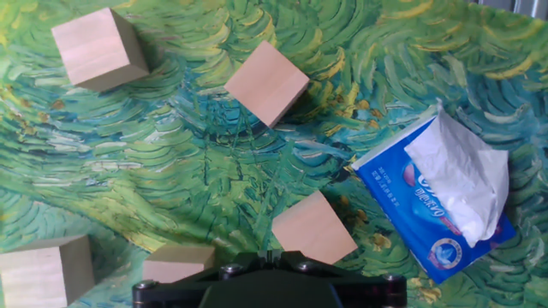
From the camera, how far is the surface at (326,262)?
Answer:
approx. 36.9 cm
Compare the depth of the surface at (114,25) and the surface at (114,115). Which is farther?
Answer:
the surface at (114,115)
In this picture, how far from the camera is the surface at (306,155)?
Answer:
approx. 42.6 cm
I'm wondering how far the surface at (326,262) is from the surface at (237,30).
Answer:
approx. 26.2 cm
What distance separates the surface at (265,135) from the camera?
Answer:
approx. 42.7 cm
